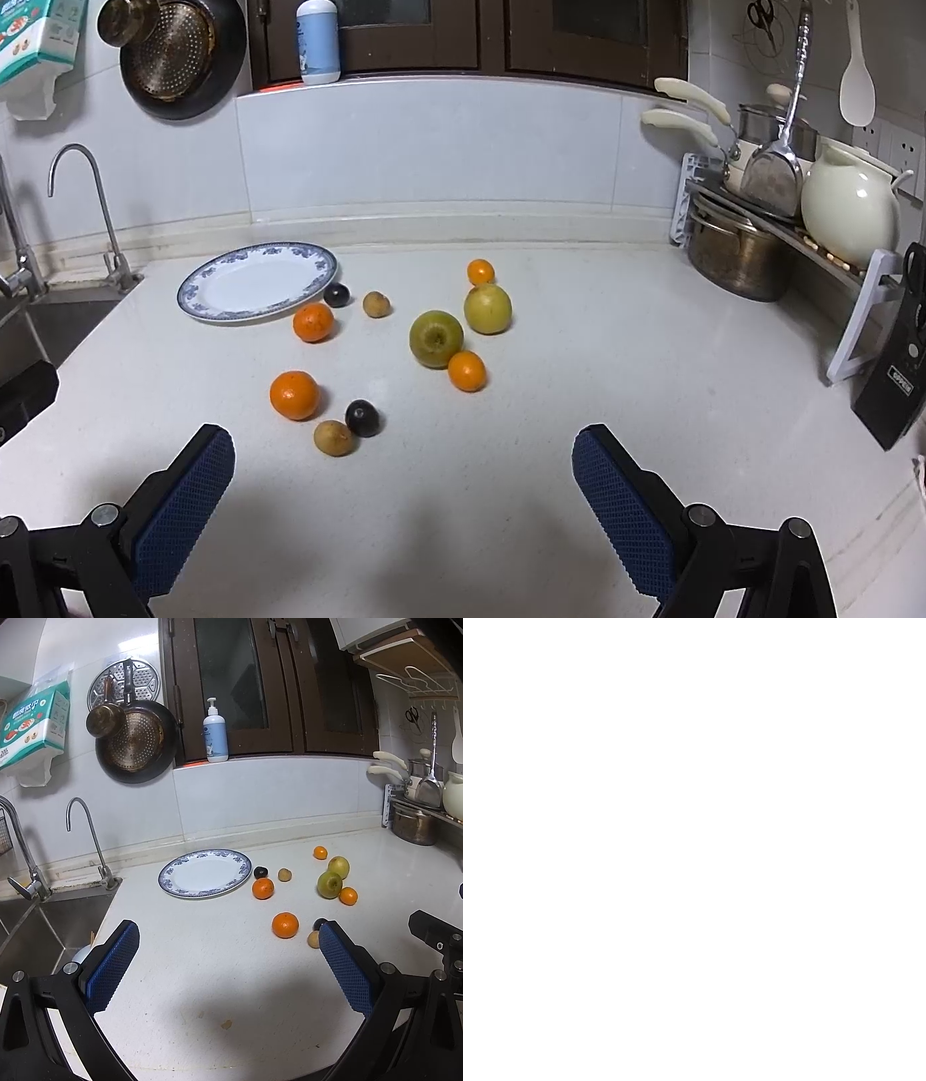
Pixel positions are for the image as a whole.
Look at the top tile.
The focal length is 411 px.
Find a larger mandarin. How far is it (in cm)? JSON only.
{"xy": [294, 395], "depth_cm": 30.3}
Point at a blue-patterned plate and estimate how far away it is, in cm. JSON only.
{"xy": [258, 282], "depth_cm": 53.0}
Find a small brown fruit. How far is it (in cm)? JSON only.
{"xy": [377, 304], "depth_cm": 44.0}
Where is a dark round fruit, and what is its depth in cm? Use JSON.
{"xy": [337, 295], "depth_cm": 46.2}
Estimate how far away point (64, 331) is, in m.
0.48
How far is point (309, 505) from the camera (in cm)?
24.6
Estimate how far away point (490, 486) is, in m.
0.26
